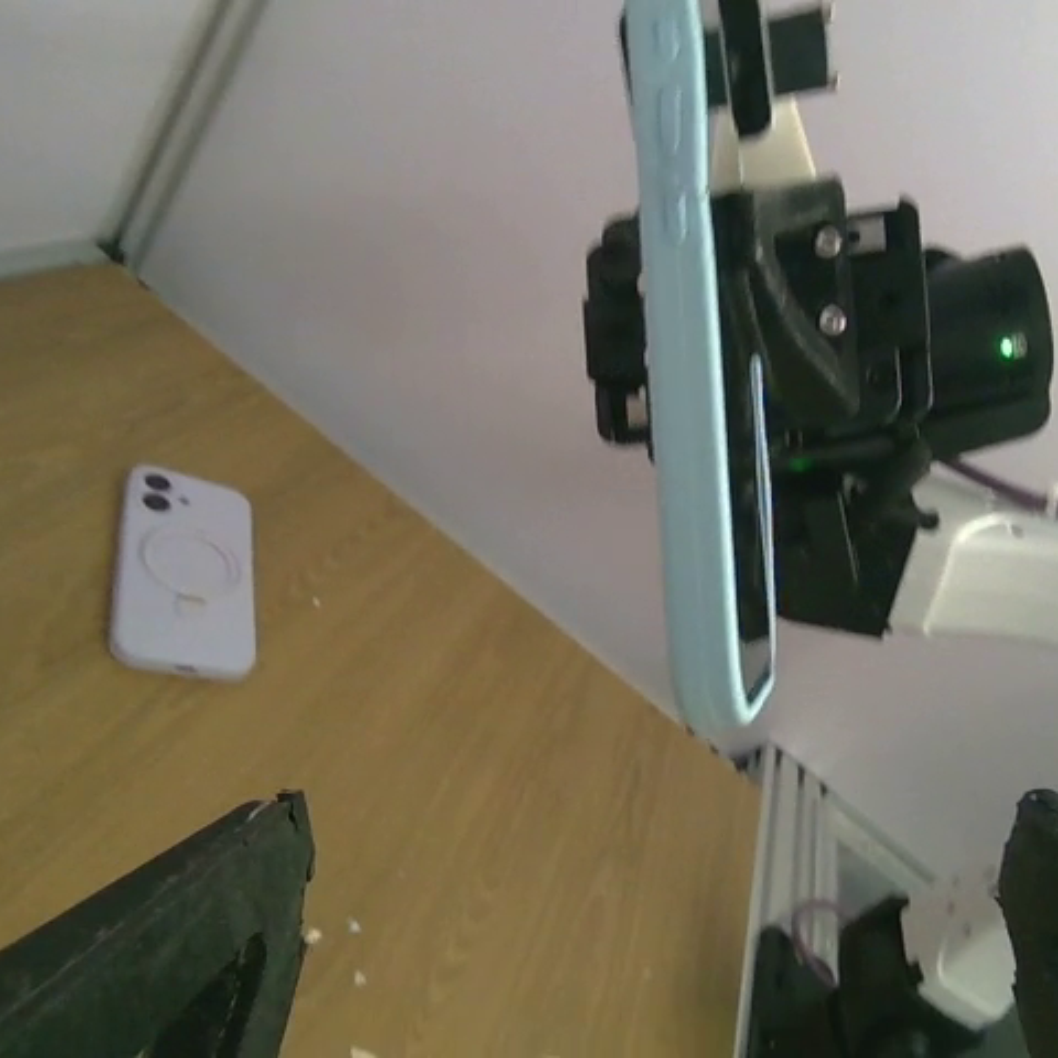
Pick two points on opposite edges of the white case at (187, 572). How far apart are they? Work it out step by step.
Real span ≈ 7.5 cm
Endpoints: (117, 566), (251, 578)
Apparent span = sqrt((251 - 117)^2 + (578 - 566)^2) = 135 px
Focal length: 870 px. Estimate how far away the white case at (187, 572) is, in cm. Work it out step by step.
Distance = focal length * real span / apparent span = 870 * 7.5 / 135 = 48.3 cm
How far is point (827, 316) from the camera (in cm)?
23.2
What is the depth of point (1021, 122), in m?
0.580
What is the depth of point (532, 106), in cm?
63.5
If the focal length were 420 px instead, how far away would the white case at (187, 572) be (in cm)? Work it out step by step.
Distance = focal length * real span / apparent span = 420 * 7.5 / 135 = 23.3 cm
